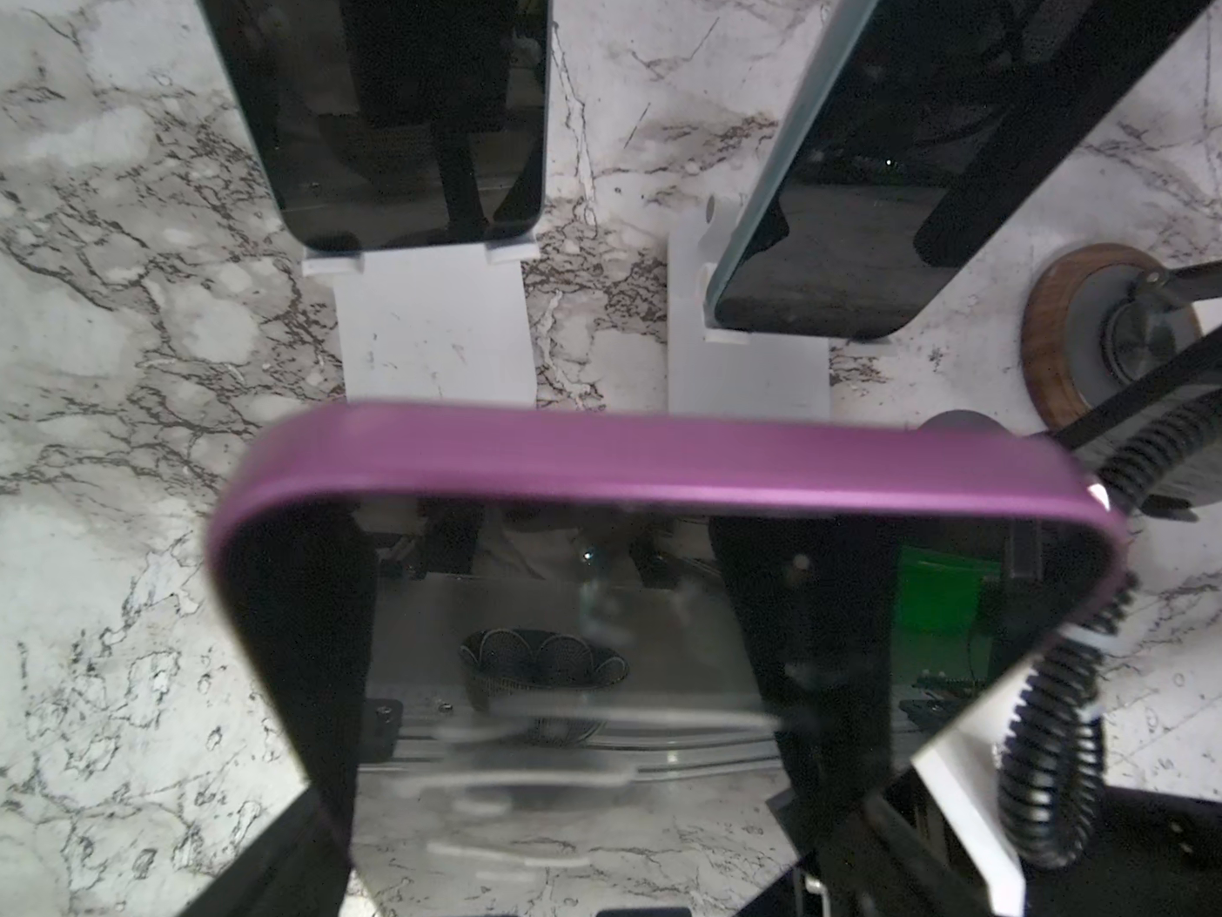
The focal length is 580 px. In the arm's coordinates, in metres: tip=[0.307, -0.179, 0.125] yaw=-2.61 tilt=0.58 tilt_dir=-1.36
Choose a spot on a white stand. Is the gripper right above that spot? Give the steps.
White stand: at (430, 309)
Where the gripper would land: (508, 647)
Error right in the image ≈ -0.029 m
Error up in the image ≈ 0.111 m
Image right, in the arm's axes = (cos(yaw), sin(yaw)) = (cos(-2.61), sin(-2.61)) = (-0.862, -0.507)
Image up, in the arm's axes = (-sin(yaw), cos(yaw)) = (0.507, -0.862)
Move = error right × image right + error up × image up = -0.029 × (-0.862, -0.507) + 0.111 × (0.507, -0.862) = (0.081, -0.081) m
Target = tip + move = (0.307, -0.179) + (0.081, -0.081) = (0.388, -0.260) m
Distance to move = √(0.081² + (-0.081)²) = 0.115 m
Lined up (within 0.02 m)? 0.115 ≥ 0.02, so no
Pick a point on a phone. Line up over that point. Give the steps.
Phone: at (384, 40)
Where the gripper would land: (508, 647)
Error right in the image ≈ -0.036 m
Error up in the image ≈ 0.138 m
Image right, in the arm's axes = (cos(yaw), sin(yaw)) = (cos(-2.61), sin(-2.61)) = (-0.862, -0.507)
Image up, in the arm's axes = (-sin(yaw), cos(yaw)) = (0.507, -0.862)
Move = error right × image right + error up × image up = -0.036 × (-0.862, -0.507) + 0.138 × (0.507, -0.862) = (0.101, -0.101) m
Target = tip + move = (0.307, -0.179) + (0.101, -0.101) = (0.408, -0.280) m
Distance to move = √(0.101² + (-0.101)²) = 0.143 m
Already lined up (within 0.02 m)? 0.143 ≥ 0.02, so no
